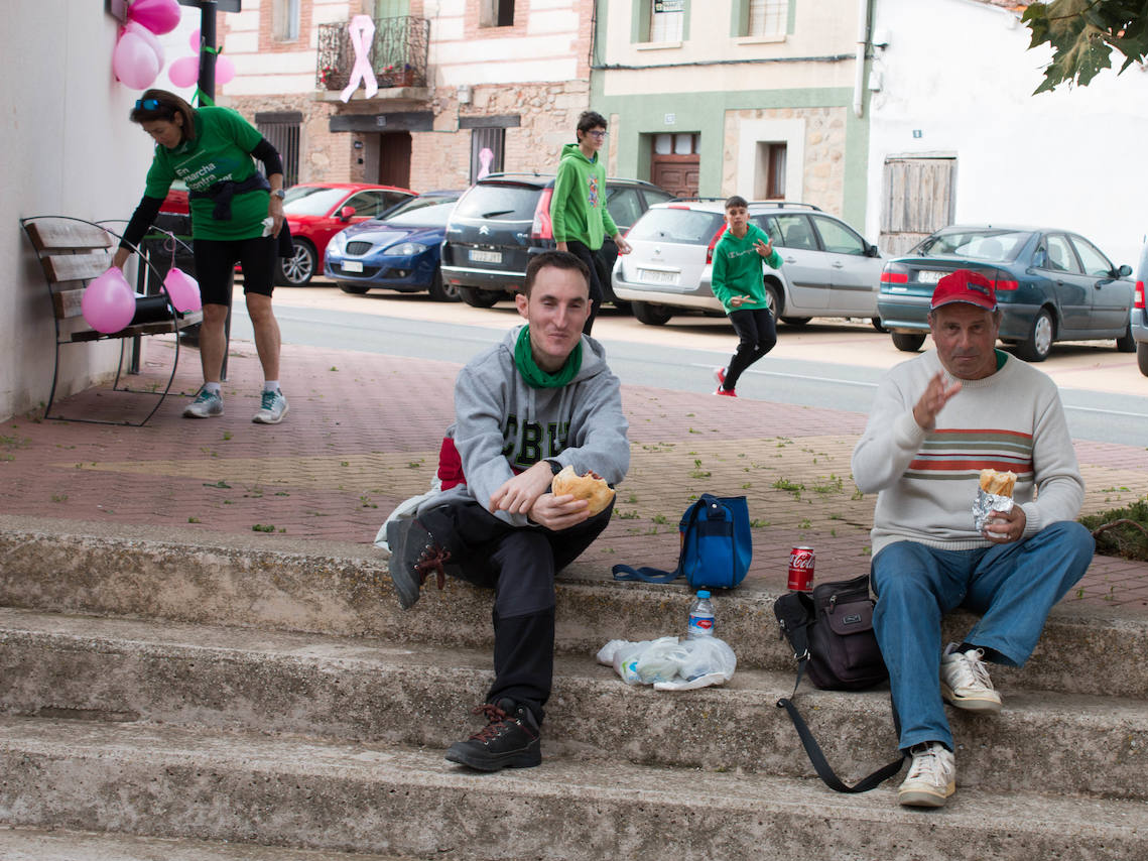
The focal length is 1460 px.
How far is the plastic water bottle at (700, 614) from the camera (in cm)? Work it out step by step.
Endpoints: (703, 589), (700, 636)
True span ~ 13.2 cm
Apparent span = sqrt((703 - 700)**2 + (636 - 589)**2) = 47 px
Distance = focal length * true span / apparent span = 1460 * 13.2 / 47 = 410.0 cm
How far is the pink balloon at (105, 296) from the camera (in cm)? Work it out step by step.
Endpoints: (110, 266), (110, 334)
True span ~ 33.3 cm
Apparent span = 334 - 266 = 68 px
Distance = focal length * true span / apparent span = 1460 * 33.3 / 68 = 715.0 cm
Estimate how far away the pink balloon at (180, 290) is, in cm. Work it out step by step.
Endpoints: (180, 269), (180, 313)
True span ~ 23.2 cm
Apparent span = 313 - 269 = 44 px
Distance = focal length * true span / apparent span = 1460 * 23.2 / 44 = 769.8 cm
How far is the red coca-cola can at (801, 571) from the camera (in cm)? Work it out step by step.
Endpoints: (803, 545), (800, 591)
True span ~ 13.5 cm
Apparent span = sqrt((803 - 800)**2 + (591 - 545)**2) = 46 px
Distance = focal length * true span / apparent span = 1460 * 13.5 / 46 = 428.5 cm
